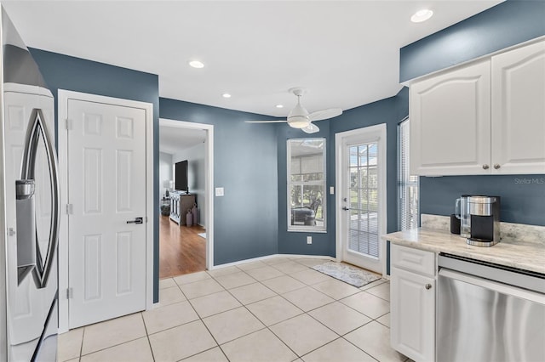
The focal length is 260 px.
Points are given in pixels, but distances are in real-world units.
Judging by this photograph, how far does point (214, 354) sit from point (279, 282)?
151 centimetres

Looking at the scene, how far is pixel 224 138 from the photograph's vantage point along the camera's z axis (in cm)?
401

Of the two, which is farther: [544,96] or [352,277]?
[352,277]

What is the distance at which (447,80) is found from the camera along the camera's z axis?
1.91 meters

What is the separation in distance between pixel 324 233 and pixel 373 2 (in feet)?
11.4

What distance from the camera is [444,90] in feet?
6.30

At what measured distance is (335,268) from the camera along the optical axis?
154 inches

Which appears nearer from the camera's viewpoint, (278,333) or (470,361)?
(470,361)

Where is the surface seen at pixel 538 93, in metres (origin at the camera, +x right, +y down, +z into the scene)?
(1.54, -0.51, 1.52)

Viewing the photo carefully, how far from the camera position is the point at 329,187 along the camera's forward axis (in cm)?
440

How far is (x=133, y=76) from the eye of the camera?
2666 mm

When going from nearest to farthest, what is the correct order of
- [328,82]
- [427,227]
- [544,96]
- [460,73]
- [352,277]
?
1. [544,96]
2. [460,73]
3. [427,227]
4. [328,82]
5. [352,277]

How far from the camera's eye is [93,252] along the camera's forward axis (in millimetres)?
2443

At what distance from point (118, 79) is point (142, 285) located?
6.87 feet

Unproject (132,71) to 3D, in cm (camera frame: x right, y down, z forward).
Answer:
(-142, -111, 266)

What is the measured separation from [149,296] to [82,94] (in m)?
2.08

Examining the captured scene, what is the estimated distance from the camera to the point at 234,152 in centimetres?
412

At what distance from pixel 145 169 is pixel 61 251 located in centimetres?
100

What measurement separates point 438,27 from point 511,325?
6.50 feet

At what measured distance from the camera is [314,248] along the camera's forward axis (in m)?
4.49

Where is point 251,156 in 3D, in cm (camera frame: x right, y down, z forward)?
(-34, -40, 430)

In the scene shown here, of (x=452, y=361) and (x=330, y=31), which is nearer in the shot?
(x=452, y=361)

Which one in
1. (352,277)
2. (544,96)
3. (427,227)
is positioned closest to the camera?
(544,96)
